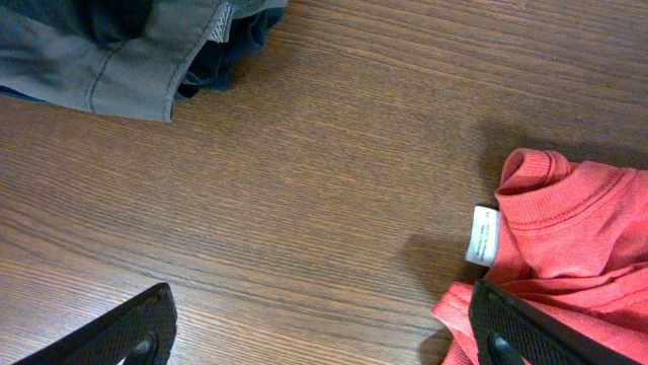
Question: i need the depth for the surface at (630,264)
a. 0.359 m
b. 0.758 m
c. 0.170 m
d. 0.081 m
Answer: c

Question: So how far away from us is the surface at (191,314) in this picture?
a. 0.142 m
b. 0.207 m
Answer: b

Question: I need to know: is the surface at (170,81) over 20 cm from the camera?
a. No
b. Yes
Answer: a

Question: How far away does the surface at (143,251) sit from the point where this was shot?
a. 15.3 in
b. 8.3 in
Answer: b

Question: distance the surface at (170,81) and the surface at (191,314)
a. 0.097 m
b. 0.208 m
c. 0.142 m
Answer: c

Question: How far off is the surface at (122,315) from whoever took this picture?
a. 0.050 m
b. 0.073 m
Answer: b

